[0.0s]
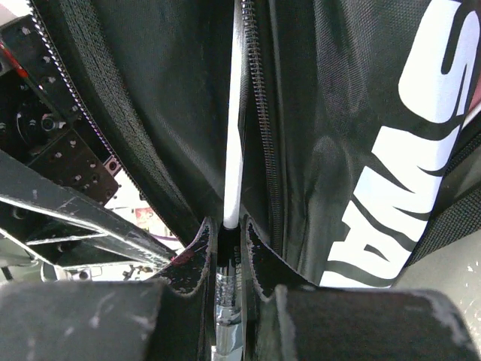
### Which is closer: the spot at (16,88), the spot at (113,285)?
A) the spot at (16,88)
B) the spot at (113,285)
B) the spot at (113,285)

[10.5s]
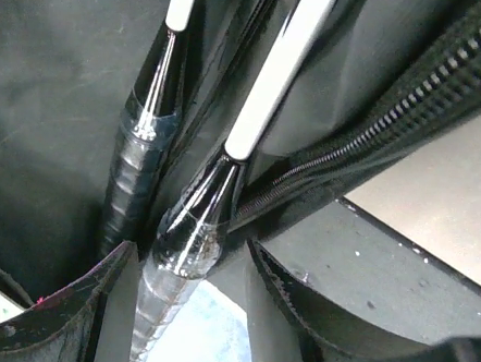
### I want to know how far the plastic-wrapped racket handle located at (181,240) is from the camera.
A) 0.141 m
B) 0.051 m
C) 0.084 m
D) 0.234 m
A) 0.141 m

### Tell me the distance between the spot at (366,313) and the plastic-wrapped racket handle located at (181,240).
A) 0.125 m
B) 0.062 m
A) 0.125 m

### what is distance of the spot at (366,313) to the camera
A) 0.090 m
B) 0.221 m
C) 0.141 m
B) 0.221 m

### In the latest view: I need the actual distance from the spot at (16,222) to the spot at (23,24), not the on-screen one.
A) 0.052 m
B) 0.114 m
B) 0.114 m

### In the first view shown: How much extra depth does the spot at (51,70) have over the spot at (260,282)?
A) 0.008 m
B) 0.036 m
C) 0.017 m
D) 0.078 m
D) 0.078 m

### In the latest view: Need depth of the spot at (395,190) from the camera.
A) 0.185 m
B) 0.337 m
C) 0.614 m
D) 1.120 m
A) 0.185 m

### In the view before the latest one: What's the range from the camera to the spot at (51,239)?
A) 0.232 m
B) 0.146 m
B) 0.146 m

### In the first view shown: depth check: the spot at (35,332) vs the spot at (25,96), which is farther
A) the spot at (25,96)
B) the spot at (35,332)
A) the spot at (25,96)

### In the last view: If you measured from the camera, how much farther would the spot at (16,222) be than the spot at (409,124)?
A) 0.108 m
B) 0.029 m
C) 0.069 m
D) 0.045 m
C) 0.069 m

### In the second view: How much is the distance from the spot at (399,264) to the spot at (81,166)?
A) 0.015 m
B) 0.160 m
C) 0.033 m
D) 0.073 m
B) 0.160 m

